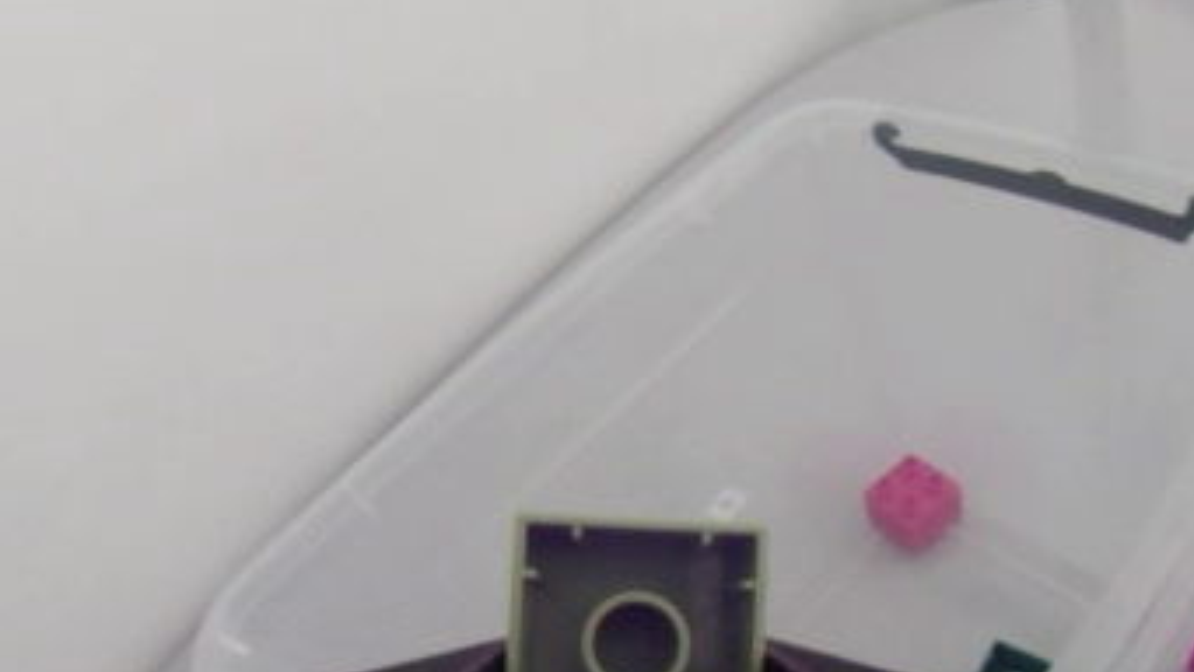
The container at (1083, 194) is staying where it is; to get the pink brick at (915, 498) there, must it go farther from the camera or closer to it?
closer
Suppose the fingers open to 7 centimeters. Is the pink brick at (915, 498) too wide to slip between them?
No
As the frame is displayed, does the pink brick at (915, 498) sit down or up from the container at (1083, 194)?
down
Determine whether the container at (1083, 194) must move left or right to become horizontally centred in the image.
left
